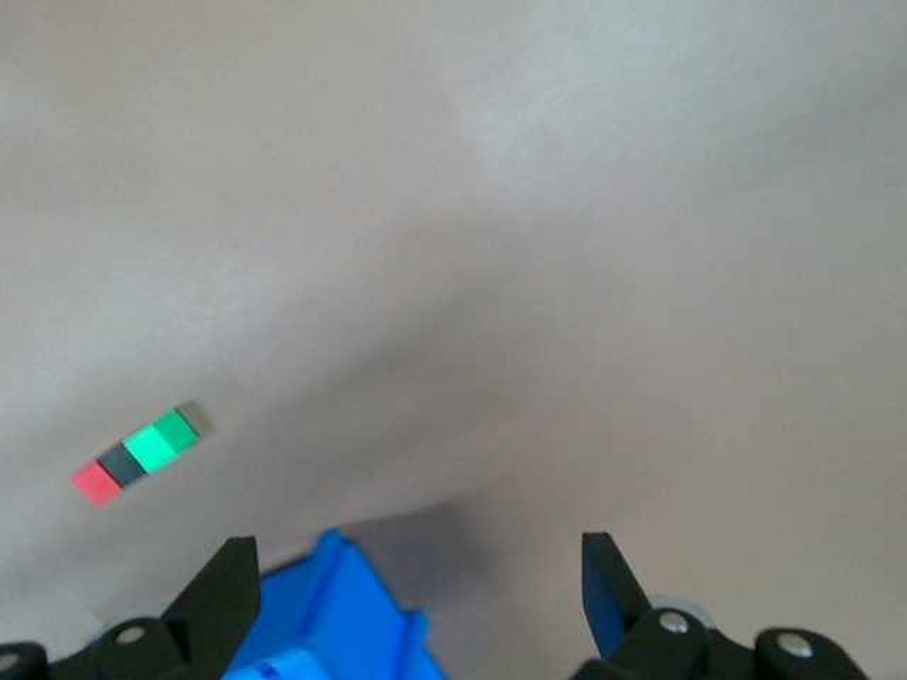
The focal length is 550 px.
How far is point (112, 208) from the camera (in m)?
0.446
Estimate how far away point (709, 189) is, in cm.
40.1
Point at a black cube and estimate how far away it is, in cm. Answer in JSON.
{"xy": [124, 463], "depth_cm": 49.2}
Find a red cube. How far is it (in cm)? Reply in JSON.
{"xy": [97, 483], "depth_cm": 49.0}
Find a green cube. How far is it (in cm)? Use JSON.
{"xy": [169, 434], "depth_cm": 48.0}
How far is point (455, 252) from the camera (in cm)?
43.3
